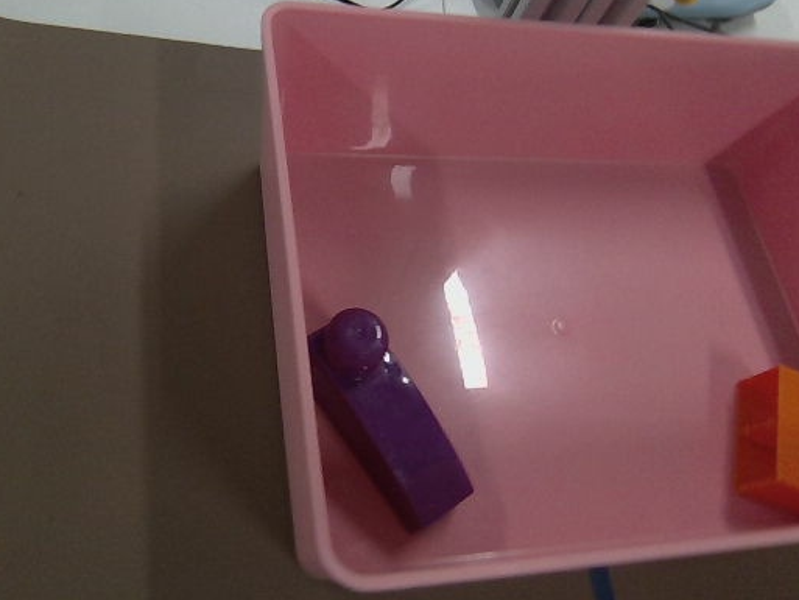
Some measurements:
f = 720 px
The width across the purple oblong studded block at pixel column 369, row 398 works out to 38 millimeters.
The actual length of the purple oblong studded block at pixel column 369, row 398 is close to 95 millimeters.
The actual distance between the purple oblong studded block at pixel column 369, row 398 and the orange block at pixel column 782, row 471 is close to 202 millimeters.
